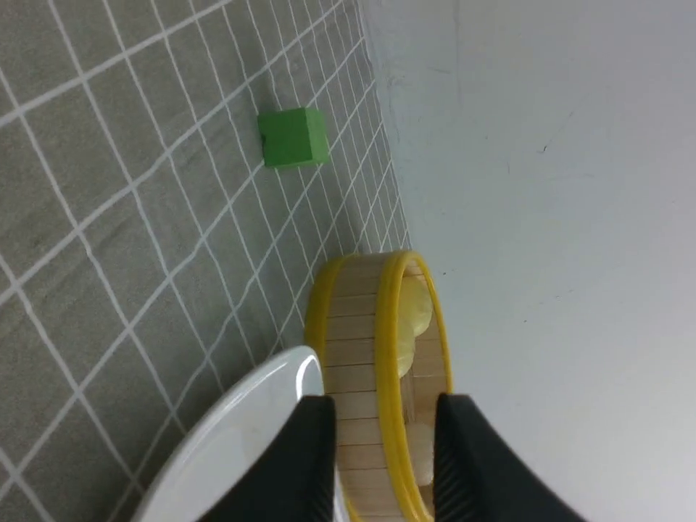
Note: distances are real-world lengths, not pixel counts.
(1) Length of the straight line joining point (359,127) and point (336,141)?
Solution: 0.091m
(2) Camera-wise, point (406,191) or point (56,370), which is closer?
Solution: point (56,370)
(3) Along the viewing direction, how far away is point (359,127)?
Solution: 0.635m
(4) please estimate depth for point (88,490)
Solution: 0.218m
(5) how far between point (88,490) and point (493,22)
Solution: 0.656m
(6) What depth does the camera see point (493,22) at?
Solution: 0.724m
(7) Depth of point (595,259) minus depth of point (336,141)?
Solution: 0.249m
